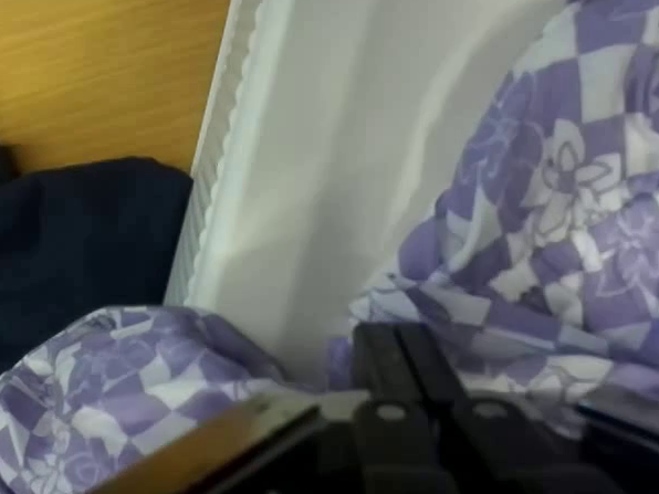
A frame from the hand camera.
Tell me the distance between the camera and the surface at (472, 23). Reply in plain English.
Close to 190 mm.
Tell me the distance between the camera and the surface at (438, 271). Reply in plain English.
Close to 174 mm.
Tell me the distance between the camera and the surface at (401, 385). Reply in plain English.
Close to 141 mm.
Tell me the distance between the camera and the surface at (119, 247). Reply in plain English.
Close to 316 mm.
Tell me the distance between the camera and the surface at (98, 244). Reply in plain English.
Close to 313 mm.
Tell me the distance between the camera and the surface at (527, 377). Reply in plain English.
Close to 161 mm.
